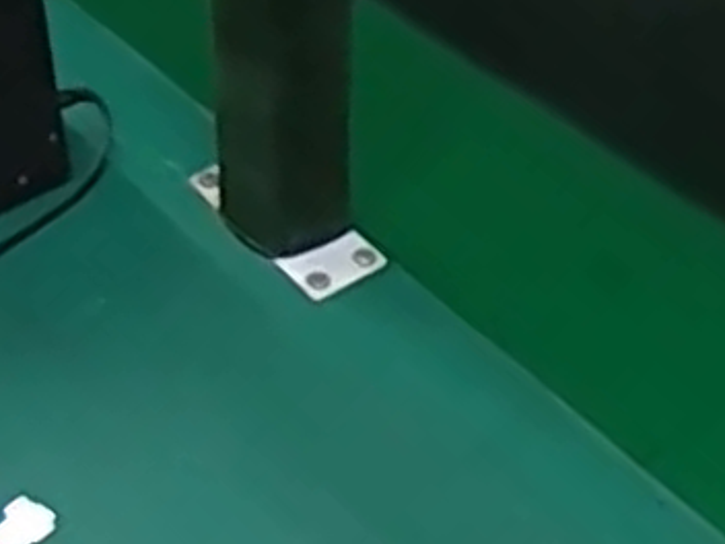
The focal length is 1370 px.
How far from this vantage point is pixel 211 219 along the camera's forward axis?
0.625 m

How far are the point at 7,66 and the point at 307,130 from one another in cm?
13.3

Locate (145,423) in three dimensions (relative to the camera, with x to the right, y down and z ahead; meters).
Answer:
(-0.086, 0.060, 0.540)

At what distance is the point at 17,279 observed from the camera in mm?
592

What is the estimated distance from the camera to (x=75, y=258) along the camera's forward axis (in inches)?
23.56

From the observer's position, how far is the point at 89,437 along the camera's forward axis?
533 mm

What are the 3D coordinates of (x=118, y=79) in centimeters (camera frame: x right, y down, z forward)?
(-12.1, -9.6, 67.5)

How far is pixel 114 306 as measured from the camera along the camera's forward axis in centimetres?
58.6

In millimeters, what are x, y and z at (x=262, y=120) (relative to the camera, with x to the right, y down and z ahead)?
(-40, -60, 548)

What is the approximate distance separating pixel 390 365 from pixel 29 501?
0.158 m

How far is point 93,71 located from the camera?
658 millimetres

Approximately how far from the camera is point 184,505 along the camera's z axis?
51.9 cm

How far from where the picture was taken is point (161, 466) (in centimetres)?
52.8

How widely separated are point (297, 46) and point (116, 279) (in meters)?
0.141

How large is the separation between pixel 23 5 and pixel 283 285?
0.163 m

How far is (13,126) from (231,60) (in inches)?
4.53

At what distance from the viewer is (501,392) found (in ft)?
1.838

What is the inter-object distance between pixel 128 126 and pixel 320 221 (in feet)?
0.380
